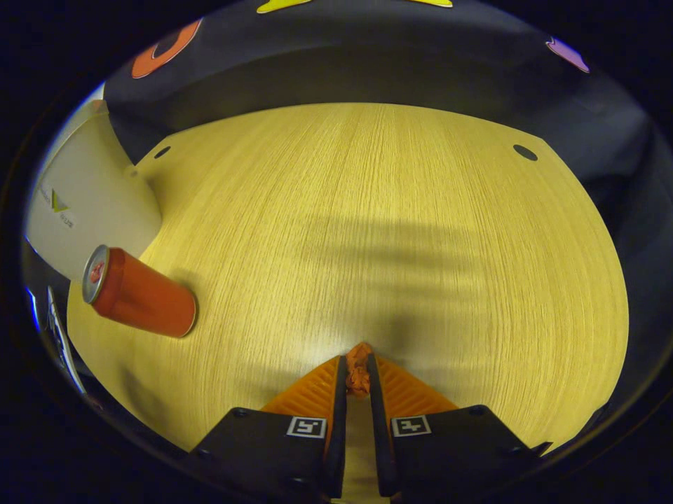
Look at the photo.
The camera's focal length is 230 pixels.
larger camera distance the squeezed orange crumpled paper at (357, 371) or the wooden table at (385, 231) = wooden table
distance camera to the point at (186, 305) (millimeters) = 165
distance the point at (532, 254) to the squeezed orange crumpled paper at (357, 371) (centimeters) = 24
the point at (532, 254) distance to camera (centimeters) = 19
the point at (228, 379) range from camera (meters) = 0.16
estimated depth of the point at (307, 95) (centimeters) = 38
